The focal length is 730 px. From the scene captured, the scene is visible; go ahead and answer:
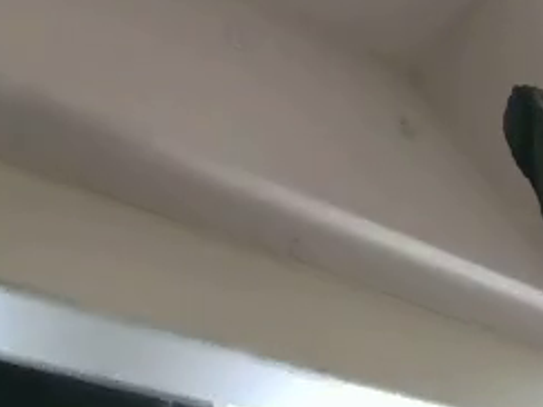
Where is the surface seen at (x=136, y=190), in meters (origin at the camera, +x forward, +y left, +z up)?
(0.175, 0.033, 0.003)

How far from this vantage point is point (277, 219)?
192 millimetres

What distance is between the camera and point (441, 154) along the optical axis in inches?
10.61

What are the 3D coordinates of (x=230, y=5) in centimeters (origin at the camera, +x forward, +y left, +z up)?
(26.5, 1.5, 7.4)

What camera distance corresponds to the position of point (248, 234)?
19.1cm

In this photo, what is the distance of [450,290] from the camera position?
0.713 feet

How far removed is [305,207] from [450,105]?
12.3 centimetres

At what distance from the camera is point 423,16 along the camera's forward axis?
0.312 m

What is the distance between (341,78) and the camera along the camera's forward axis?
10.70 inches

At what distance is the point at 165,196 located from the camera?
0.586 ft

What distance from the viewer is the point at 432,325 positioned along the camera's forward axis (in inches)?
8.42

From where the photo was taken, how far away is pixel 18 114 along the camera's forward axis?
0.156 meters

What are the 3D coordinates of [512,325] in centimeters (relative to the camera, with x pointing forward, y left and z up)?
(22.8, -7.0, -3.5)
